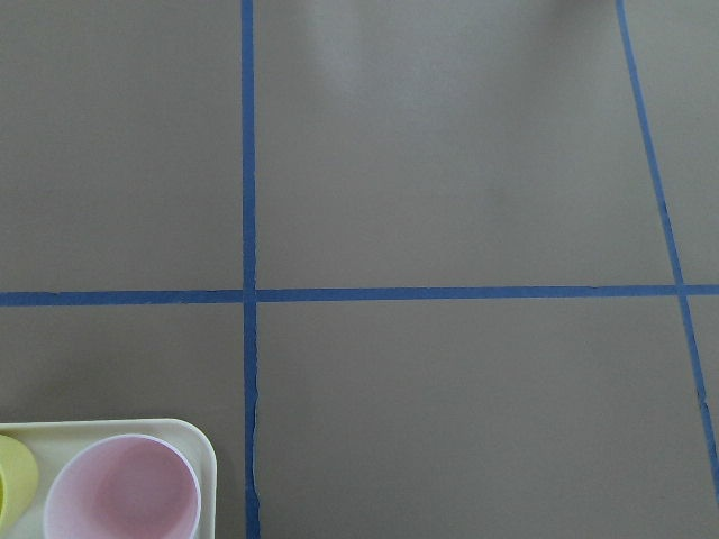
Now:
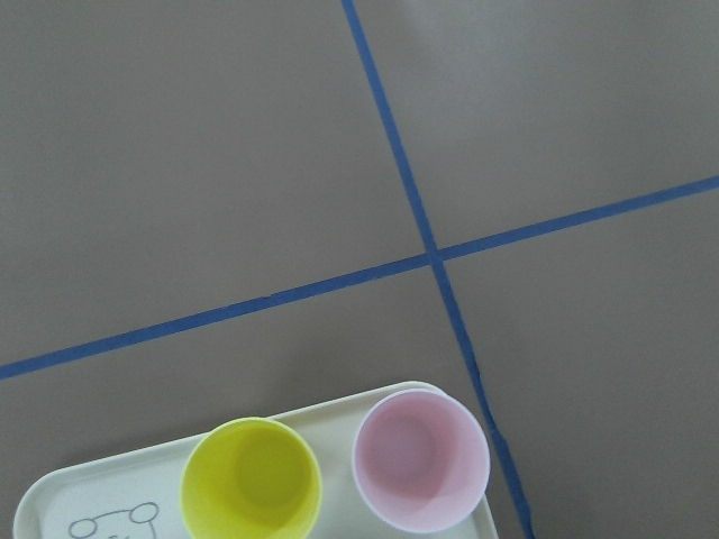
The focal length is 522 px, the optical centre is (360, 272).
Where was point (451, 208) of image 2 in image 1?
[282, 251]
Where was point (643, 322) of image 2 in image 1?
[431, 412]
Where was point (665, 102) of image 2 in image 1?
[519, 207]
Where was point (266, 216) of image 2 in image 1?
[84, 206]
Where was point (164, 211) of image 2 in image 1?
out of view
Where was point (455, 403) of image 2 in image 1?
[188, 458]
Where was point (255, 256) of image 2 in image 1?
[57, 246]
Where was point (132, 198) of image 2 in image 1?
out of view
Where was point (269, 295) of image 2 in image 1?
[57, 291]
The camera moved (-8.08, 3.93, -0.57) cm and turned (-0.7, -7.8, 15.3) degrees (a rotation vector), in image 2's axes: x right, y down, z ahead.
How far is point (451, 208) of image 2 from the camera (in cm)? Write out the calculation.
In image 1: (282, 251)
Lens distortion: small
With the camera's turn undone = (282, 251) rotated by (0.7, 7.8, -15.3) degrees = (349, 257)
Disparity in x = 349 - 451 = -102 px
Pixels from centre = 349 - 360 = -11 px
Depth = (focal length * move right - pixels from centre * move ahead) / disparity = (522 * (-8.08) - (-11) * (-0.57)) / (-102) = (-4217.76 - 6.27) / (-102) = -4224.03 / (-102) = 41.4 cm
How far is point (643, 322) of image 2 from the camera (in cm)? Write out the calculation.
In image 1: (431, 412)
Lens distortion: small
With the camera's turn undone = (431, 412) rotated by (0.7, 7.8, -15.3) degrees = (539, 376)
Disparity in x = 539 - 643 = -104 px
Pixels from centre = 539 - 360 = 179 px
Depth = (focal length * move right - pixels from centre * move ahead) / disparity = (522 * (-8.08) - 179 * (-0.57)) / (-104) = (-4217.76 - (-102.03)) / (-104) = -4115.73 / (-104) = 39.6 cm
